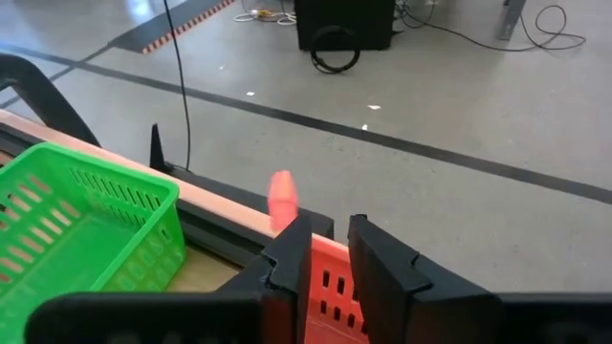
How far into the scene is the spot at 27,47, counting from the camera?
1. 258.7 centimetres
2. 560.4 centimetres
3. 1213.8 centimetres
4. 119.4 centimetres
1

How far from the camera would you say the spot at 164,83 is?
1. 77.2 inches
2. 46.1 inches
1

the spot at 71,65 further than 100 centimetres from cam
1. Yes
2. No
1

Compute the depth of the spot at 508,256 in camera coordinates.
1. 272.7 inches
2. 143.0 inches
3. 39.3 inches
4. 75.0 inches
3

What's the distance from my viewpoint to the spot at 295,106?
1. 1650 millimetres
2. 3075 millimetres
1

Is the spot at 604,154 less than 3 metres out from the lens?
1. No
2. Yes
2

